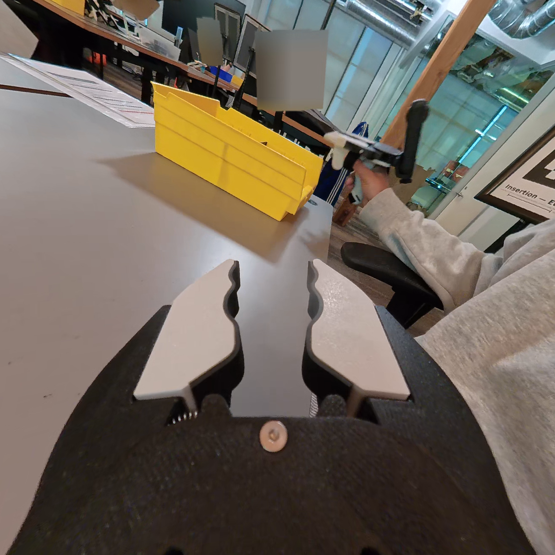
* **point (445, 324)/point (456, 65) farther from lens:** point (456, 65)
* **viewer distance to point (500, 482):** 47 mm
* **Distance (point (500, 482), point (538, 362)):** 223 mm
* **distance point (419, 282) to point (195, 278):** 344 mm
